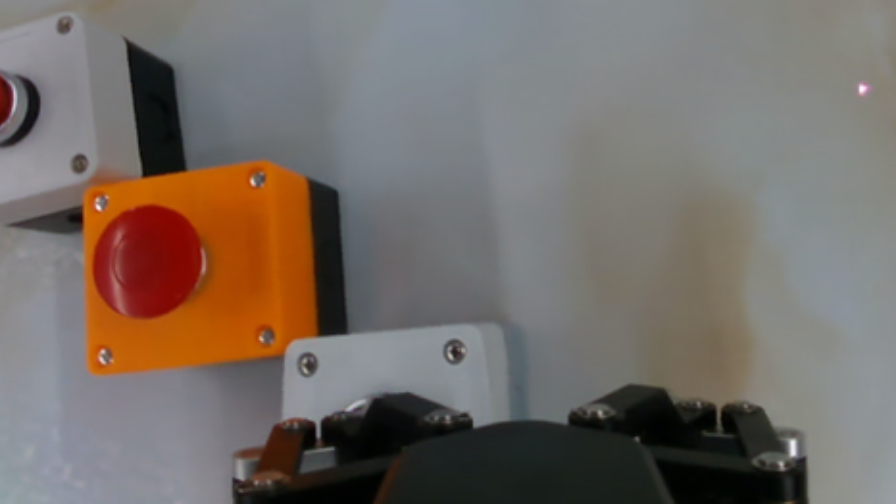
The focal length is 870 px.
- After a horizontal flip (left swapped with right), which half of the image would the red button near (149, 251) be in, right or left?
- Right.
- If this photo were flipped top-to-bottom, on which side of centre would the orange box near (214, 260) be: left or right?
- Left.
